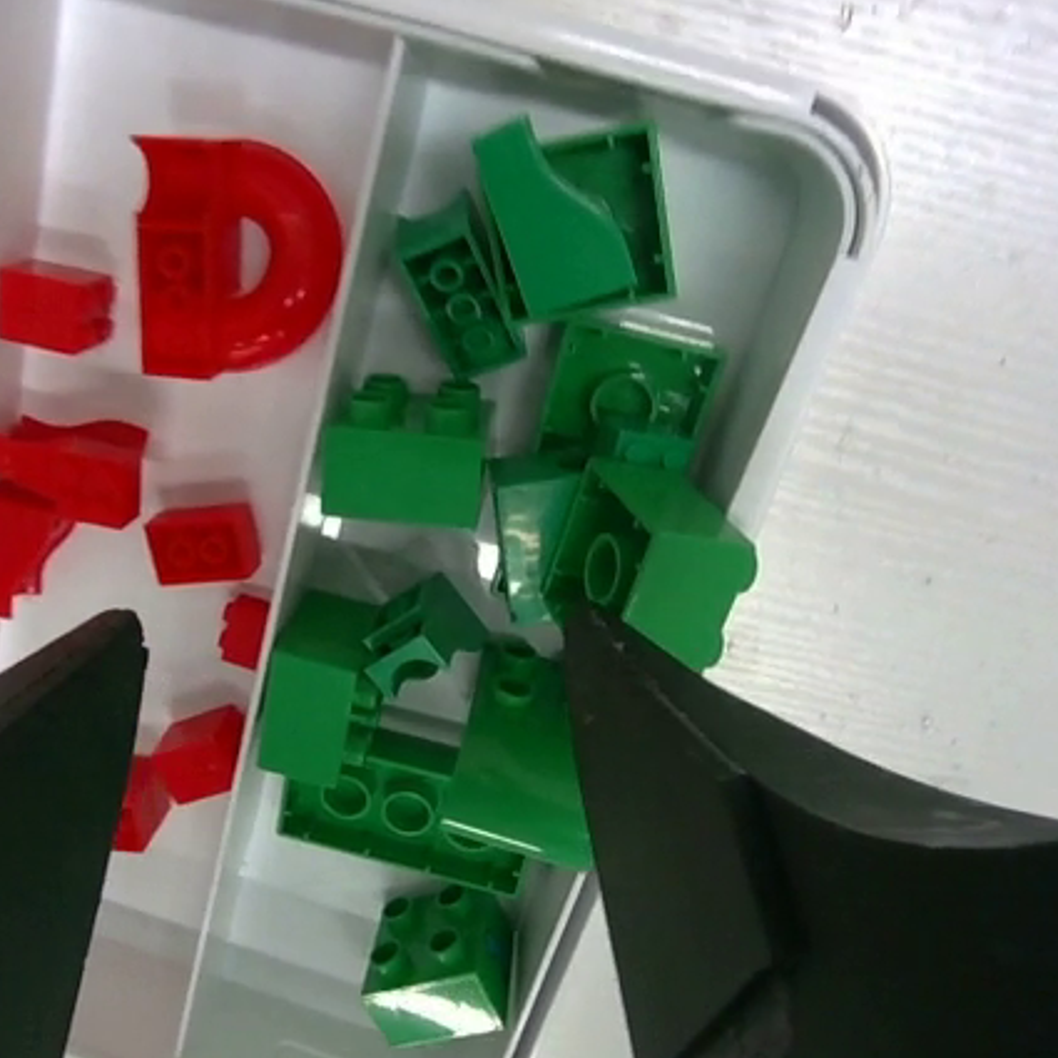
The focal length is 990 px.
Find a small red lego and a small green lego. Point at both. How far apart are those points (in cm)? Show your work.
Small red lego: pixel (200, 543), depth ≈ 22.9 cm
Small green lego: pixel (439, 979), depth ≈ 23.5 cm
Offset in the image plane ≈ 11.9 cm
Depth offset = 23.5 − 22.9 = 0.6 cm
Total distance = √(offset in the image plane² + depth offset²) = √(11.9² + 0.6²) = 11.9 cm
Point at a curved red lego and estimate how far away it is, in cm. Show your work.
Pixel: (207, 329)
Edges: (237, 140), (243, 369)
Apparent size = √((243 − 237)² + (369 − 140)²) = 229 px
Physical size ≈ 4.6 cm
Distance = focal length × physical size / apparent size = 990 × 4.6 / 229 = 19.9 cm
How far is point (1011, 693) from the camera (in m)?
0.229
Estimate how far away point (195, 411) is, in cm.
23.0
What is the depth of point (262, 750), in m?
0.221
